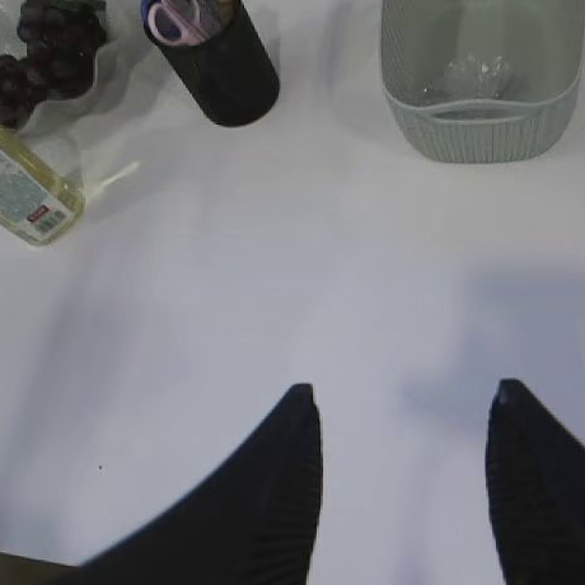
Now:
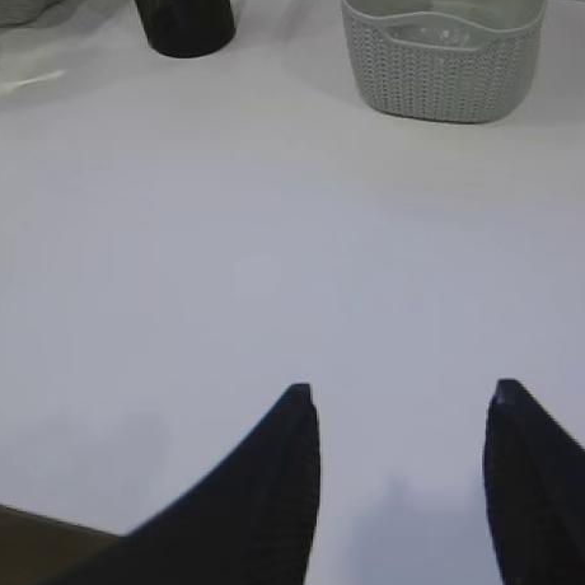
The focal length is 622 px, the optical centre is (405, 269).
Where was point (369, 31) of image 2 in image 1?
[415, 117]
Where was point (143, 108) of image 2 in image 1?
[219, 193]
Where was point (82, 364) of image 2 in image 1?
hidden
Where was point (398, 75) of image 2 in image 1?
[447, 141]
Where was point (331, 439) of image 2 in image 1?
[445, 509]
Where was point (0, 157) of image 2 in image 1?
[115, 268]
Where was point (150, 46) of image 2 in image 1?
[206, 117]
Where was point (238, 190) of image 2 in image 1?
[321, 272]
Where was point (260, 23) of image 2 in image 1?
[300, 67]
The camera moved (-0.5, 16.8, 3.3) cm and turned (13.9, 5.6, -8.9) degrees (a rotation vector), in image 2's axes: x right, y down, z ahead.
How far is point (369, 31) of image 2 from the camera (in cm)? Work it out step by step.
Match in image 1: (415, 117)
Lens distortion: small
Without the rotation = (415, 117) rotated by (-13.9, -5.6, 8.9) degrees = (366, 269)
Shift in y = 269 - 31 = 238 px
Pixels from centre = 269 - 269 = 0 px
Depth = (focal length · move down - pixels from centre · move ahead) / shift = (622 · 16.8 - 0 · 3.3) / 238 = (10449.6 - 0) / 238 = 10449.6 / 238 = 43.9 cm
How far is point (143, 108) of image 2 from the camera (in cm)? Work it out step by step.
Match in image 1: (219, 193)
Lens distortion: small
Without the rotation = (219, 193) rotated by (-13.9, -5.6, 8.9) degrees = (155, 311)
Shift in y = 311 - 108 = 203 px
Pixels from centre = 311 - 269 = 42 px
Depth = (focal length · move down - pixels from centre · move ahead) / shift = (622 · 16.8 - 42 · 3.3) / 203 = (10449.6 - 138.6) / 203 = 10311 / 203 = 50.8 cm
